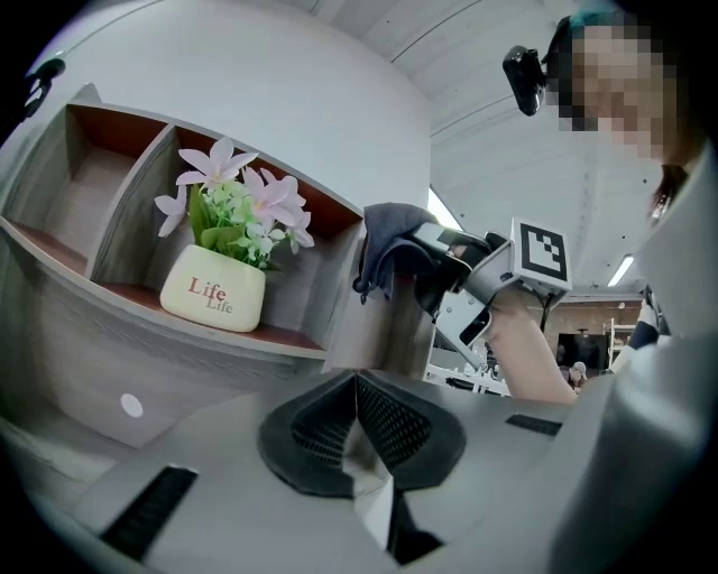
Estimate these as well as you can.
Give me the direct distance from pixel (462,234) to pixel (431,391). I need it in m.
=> 0.159
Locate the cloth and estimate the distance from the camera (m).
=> (387,241), 0.203 m
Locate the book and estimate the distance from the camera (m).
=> No book visible.
